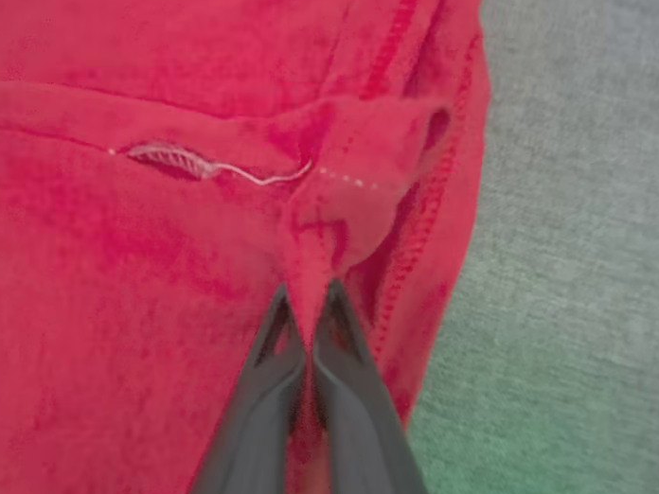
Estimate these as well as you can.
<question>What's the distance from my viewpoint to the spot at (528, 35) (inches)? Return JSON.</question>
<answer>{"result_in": 4.6}</answer>
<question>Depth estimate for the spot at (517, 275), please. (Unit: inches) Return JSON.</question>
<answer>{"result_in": 4.3}</answer>
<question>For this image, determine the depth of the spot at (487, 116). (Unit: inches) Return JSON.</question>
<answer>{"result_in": 4.5}</answer>
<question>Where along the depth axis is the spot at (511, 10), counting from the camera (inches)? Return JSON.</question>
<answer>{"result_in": 4.6}</answer>
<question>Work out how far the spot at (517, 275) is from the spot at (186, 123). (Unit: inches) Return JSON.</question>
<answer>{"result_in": 3.4}</answer>
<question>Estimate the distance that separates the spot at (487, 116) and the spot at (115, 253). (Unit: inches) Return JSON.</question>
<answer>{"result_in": 3.8}</answer>
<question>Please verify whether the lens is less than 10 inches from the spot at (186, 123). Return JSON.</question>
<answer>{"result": true}</answer>
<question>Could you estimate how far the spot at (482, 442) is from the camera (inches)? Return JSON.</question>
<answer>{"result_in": 4.3}</answer>
